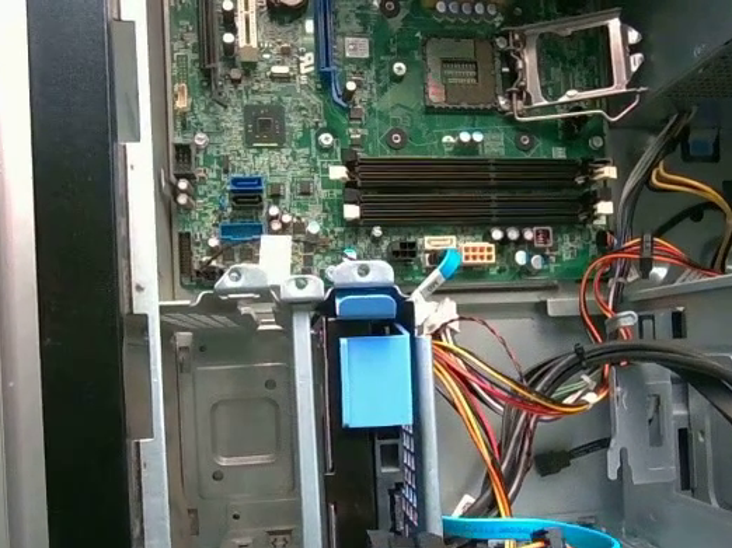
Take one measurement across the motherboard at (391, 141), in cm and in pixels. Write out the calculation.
Actual size ≈ 24.0 cm
Edge pixels: (172, 144), (604, 140)
Size in the image = √((604 − 172)² + (144 − 140)²) = 432 px
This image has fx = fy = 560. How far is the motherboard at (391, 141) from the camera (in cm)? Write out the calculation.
Distance = focal length × actual size / size in the image = 560 × 24.0 / 432 = 31.1 cm
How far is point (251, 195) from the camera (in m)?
0.287
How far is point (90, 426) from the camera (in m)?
0.133
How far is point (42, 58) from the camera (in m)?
0.133
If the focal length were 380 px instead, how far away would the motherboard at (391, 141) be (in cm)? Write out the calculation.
Distance = focal length × actual size / size in the image = 380 × 24.0 / 432 = 21.1 cm
